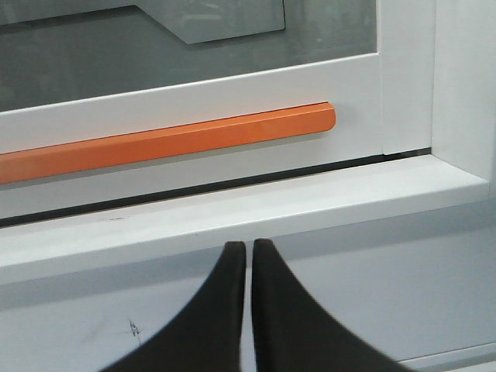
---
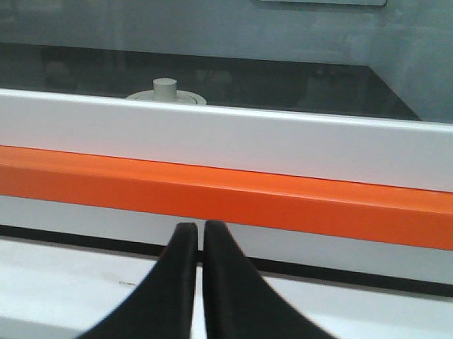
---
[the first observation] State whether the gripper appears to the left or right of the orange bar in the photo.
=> right
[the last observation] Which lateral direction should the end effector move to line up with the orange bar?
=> right
